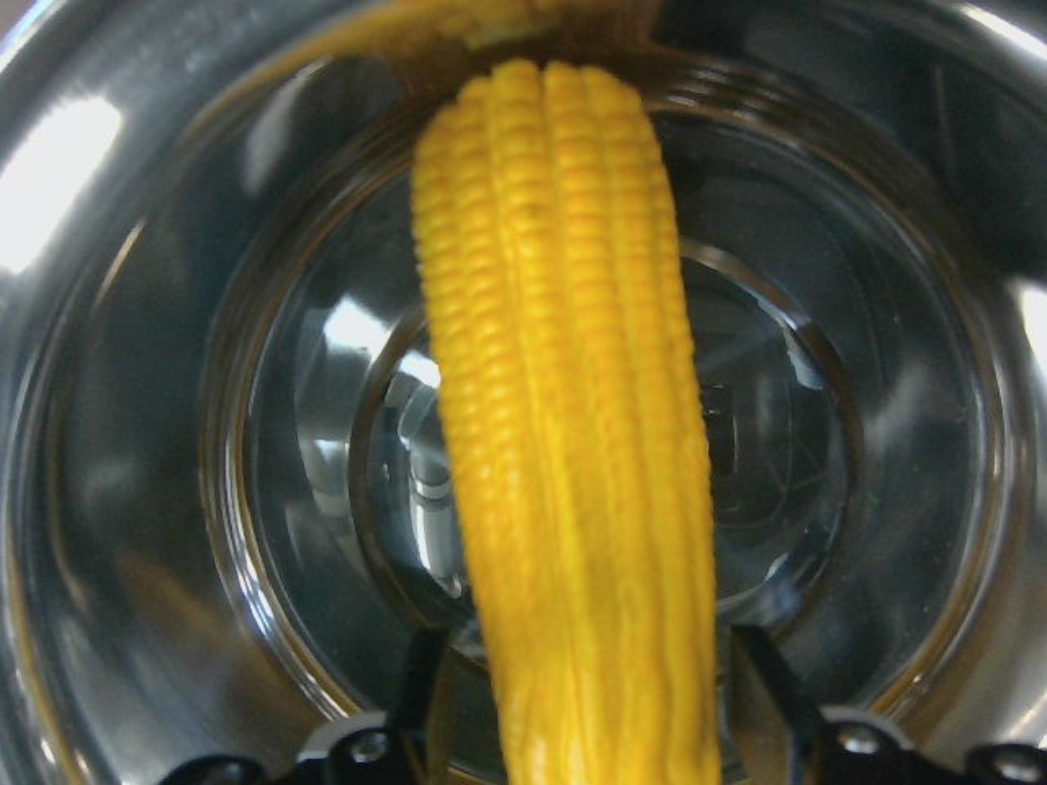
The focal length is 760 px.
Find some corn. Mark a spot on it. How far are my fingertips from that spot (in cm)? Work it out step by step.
Where the fingertips would meet: pixel (586, 666), depth ≈ 16.0 cm
Corn: pixel (543, 200), depth ≈ 13.9 cm
Ahead = object depth - fingertip depth = 13.9 - 16.0 = -2.1 cm
Right of the fingertips ≈ -0.9 cm
Down from the fingertips ≈ -9.4 cm
Straight-line distance = √(ahead² + right² + down²) = √((-2.1)² + (-0.9)² + (-9.4)²) = 9.7 cm
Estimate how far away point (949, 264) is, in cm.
17.4
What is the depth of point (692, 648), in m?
0.148
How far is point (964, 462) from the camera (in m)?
0.188
